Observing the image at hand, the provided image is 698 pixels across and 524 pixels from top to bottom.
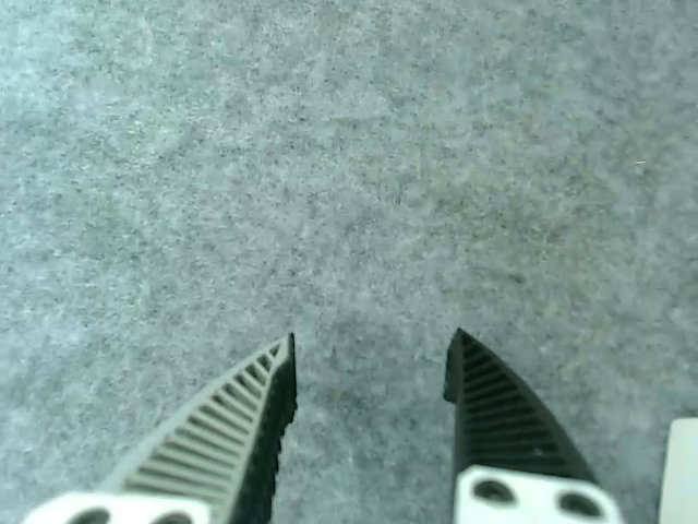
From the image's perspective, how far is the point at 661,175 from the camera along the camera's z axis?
0.662 ft

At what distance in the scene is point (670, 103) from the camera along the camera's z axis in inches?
8.35

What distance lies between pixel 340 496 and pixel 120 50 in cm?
18.5

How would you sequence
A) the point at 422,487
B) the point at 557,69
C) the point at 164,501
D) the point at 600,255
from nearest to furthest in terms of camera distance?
the point at 164,501 < the point at 422,487 < the point at 600,255 < the point at 557,69

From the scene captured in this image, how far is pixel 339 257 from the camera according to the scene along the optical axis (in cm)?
18.0

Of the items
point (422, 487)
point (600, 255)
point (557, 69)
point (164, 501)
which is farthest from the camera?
point (557, 69)

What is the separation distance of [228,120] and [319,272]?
7.0 centimetres

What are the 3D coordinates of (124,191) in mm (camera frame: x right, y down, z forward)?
(-81, -25, 180)

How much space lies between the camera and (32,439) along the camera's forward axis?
0.15 metres

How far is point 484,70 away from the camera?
20.8cm

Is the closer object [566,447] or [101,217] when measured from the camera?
[566,447]

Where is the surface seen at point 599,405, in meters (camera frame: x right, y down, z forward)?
(0.089, 0.051, 0.174)

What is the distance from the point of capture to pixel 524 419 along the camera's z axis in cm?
9.0

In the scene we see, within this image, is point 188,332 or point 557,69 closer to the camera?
point 188,332

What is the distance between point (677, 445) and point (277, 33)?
8.40 inches

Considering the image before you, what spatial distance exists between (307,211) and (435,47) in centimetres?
9.2

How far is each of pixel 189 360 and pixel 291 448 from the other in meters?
0.04

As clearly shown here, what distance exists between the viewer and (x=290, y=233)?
0.593 feet

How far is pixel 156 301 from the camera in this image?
0.17 meters

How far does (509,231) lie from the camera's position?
18.9 cm

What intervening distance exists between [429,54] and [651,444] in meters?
0.17

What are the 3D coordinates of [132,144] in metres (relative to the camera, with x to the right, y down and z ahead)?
(-0.080, -0.043, 0.185)

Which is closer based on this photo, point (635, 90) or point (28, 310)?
point (28, 310)
